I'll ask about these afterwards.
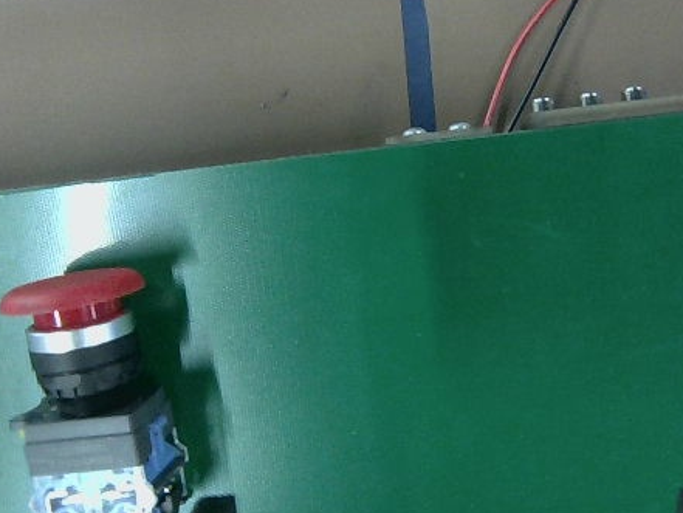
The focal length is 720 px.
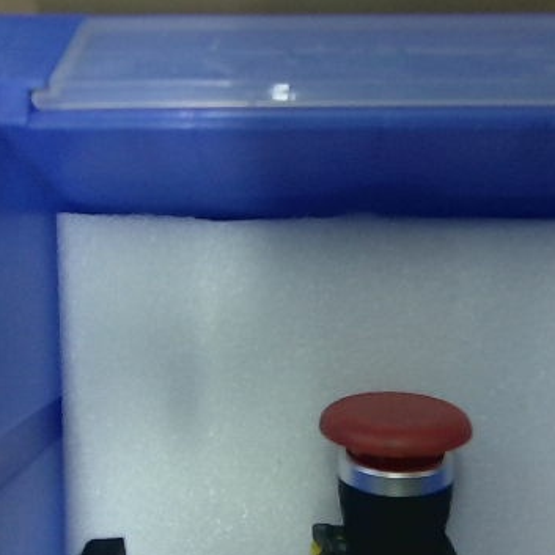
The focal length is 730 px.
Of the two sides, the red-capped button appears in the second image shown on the right.
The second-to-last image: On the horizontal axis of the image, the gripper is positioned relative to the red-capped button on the right.
